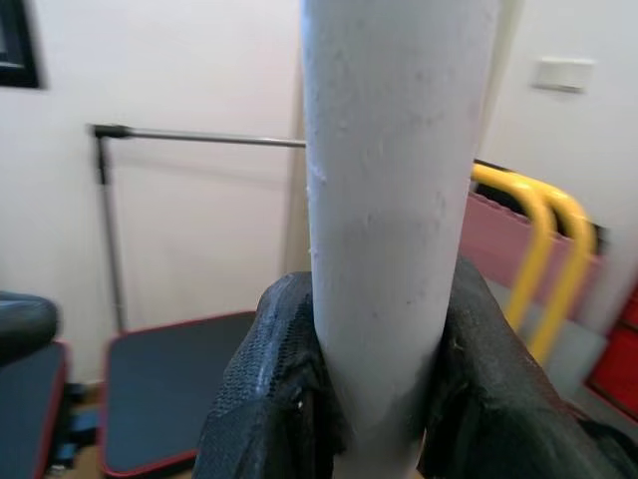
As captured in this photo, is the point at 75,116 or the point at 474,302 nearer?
the point at 474,302

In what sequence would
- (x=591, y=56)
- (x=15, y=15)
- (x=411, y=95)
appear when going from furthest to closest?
(x=591, y=56), (x=15, y=15), (x=411, y=95)

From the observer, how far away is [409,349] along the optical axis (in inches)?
2.46

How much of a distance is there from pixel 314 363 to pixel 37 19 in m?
0.971

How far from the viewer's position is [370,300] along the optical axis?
0.059m

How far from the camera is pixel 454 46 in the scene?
0.167 ft

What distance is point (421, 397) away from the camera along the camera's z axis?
69mm

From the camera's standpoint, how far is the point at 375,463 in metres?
0.073

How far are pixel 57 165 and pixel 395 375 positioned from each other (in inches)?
38.01

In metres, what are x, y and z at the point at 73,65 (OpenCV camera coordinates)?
(-0.492, -0.342, 0.797)

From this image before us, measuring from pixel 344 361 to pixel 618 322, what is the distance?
1107 mm

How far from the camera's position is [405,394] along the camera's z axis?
66mm

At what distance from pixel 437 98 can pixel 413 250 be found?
0.021 meters

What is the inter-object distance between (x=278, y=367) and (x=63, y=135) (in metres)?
0.952

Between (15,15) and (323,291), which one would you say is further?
(15,15)

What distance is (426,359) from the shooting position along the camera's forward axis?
0.065 m

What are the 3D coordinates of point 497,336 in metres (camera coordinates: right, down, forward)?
(0.028, 0.016, 0.064)

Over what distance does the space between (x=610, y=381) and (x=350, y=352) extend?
1140mm

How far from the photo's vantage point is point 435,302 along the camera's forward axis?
0.201ft

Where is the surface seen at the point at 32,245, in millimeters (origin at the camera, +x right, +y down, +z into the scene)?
(-614, 19, 855)

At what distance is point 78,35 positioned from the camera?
787mm

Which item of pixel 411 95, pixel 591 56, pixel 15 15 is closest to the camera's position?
pixel 411 95

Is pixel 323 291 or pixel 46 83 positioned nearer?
pixel 323 291
